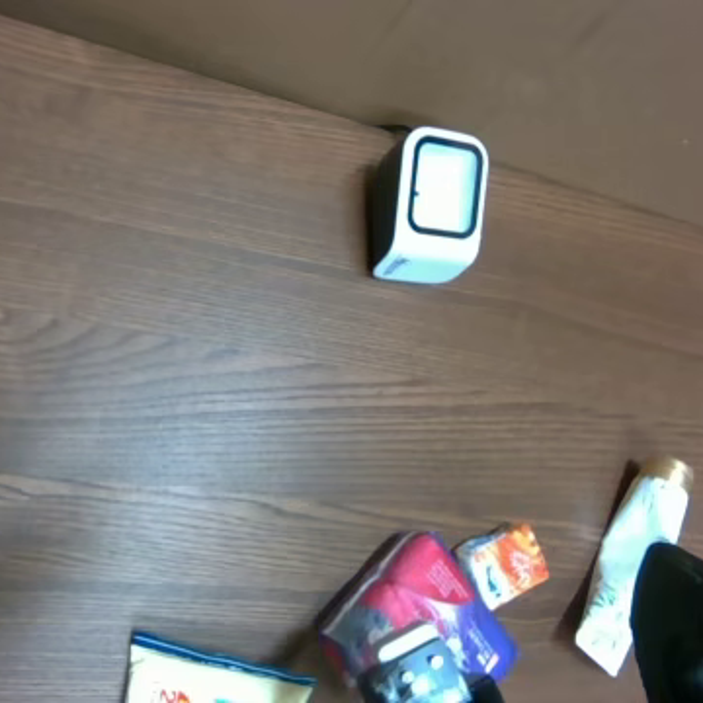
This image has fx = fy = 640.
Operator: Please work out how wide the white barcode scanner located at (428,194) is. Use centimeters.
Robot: Somewhere near 10.1 centimeters.
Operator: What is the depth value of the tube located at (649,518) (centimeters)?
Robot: Around 62.7 centimeters.
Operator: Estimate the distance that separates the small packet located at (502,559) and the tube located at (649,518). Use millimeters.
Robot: I'd say 176 millimeters.
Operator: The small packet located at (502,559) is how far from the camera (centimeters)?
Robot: I'd estimate 57.0 centimeters.
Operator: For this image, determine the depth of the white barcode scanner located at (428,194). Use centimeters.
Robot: About 55.5 centimeters.
